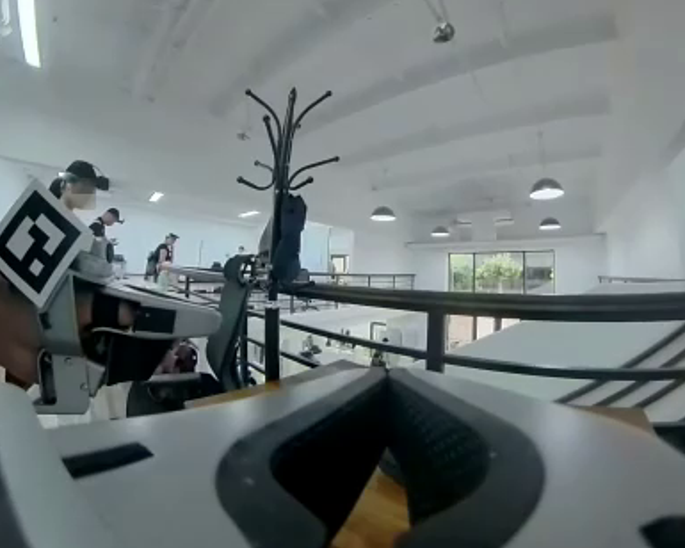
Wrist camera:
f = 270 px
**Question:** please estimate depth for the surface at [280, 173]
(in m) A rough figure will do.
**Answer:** 0.9

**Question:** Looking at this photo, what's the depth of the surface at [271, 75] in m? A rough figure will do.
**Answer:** 3.4

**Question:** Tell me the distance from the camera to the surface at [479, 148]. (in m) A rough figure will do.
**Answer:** 4.5

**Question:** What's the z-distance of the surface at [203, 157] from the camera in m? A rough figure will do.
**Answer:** 5.5

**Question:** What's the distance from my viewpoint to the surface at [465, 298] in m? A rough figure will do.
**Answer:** 0.9

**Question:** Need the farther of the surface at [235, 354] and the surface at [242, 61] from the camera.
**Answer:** surface at [242, 61]

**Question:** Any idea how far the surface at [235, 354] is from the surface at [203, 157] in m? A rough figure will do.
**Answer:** 5.7

